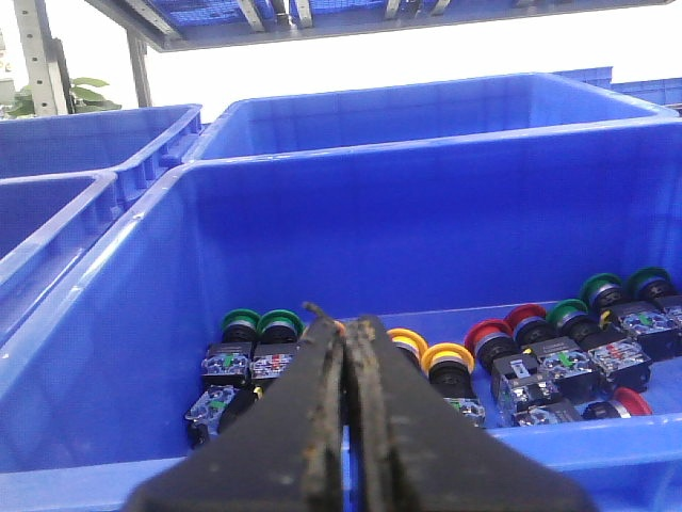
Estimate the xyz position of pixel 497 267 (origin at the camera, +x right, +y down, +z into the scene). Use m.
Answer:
(0.136, 0.029, 0.463)

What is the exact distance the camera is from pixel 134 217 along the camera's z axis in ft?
1.06

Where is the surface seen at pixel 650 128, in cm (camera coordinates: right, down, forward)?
(24.5, -8.4, 42.1)

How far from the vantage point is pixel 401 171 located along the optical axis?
42.3 cm

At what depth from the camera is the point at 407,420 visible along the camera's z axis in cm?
7.0

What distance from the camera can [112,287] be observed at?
272mm

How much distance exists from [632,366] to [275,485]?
37.5 cm

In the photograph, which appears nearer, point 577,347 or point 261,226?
point 577,347

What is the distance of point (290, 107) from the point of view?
69.5cm

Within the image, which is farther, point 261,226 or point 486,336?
point 261,226

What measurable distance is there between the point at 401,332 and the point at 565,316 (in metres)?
0.13

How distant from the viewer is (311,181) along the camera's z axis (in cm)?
42.4

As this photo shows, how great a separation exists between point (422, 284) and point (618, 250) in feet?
0.56

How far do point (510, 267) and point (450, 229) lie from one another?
0.223ft

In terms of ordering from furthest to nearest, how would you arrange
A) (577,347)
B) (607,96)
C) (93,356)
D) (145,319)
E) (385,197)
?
(607,96) → (385,197) → (577,347) → (145,319) → (93,356)

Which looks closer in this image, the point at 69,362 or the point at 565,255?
the point at 69,362

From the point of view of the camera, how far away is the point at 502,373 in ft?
1.17

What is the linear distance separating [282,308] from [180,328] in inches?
4.79

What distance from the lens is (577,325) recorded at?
0.40m

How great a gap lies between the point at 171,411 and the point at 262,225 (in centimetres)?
16.4

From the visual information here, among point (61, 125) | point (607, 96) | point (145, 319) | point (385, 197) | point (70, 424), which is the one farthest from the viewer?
point (61, 125)

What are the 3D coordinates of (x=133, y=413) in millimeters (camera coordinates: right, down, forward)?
(-108, 93, 276)

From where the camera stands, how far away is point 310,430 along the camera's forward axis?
0.07m
